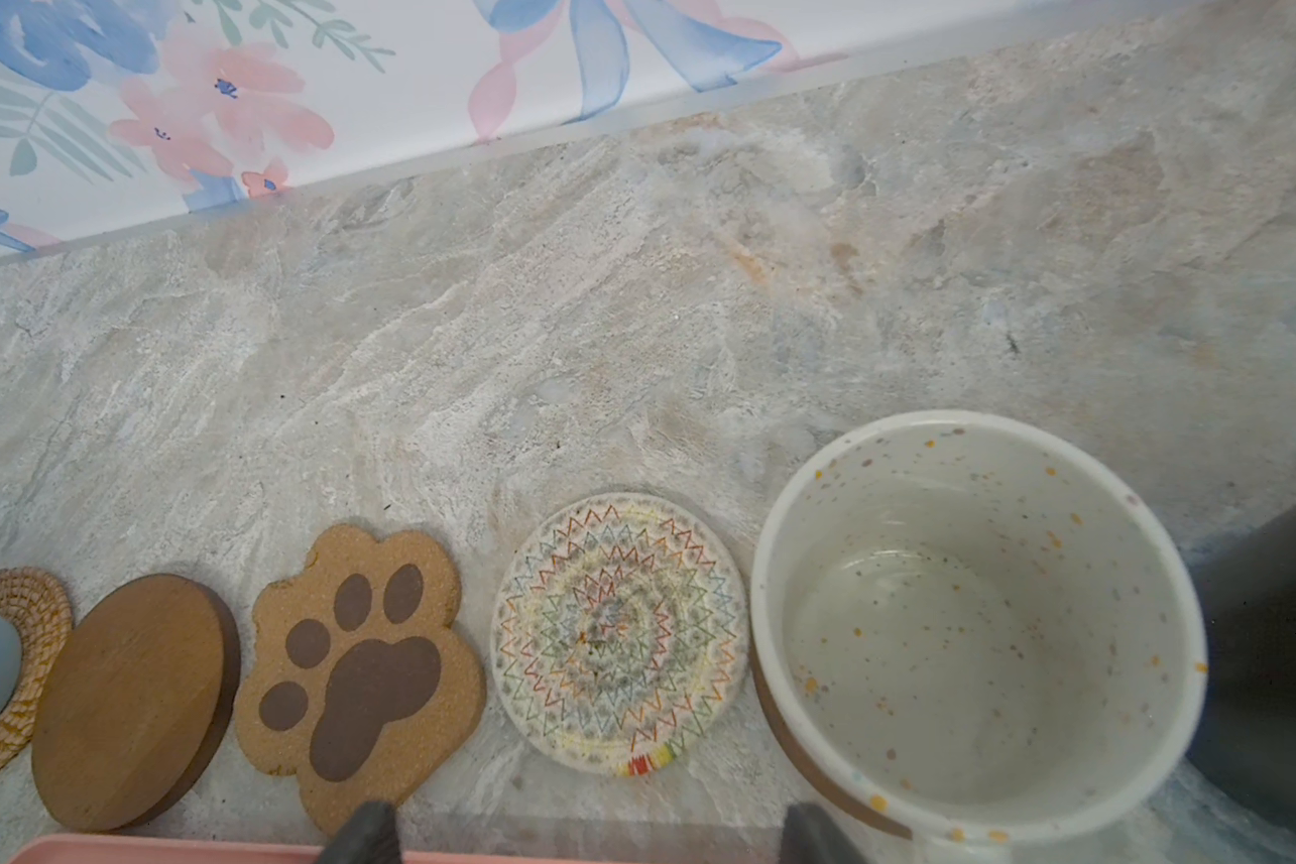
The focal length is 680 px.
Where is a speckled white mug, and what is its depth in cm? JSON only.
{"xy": [977, 623], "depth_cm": 22.7}
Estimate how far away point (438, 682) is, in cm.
28.5
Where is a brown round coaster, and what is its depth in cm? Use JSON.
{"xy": [137, 699], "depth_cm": 32.0}
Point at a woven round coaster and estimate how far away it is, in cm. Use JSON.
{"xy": [621, 602], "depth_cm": 27.6}
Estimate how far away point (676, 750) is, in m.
0.249
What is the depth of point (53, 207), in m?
0.509
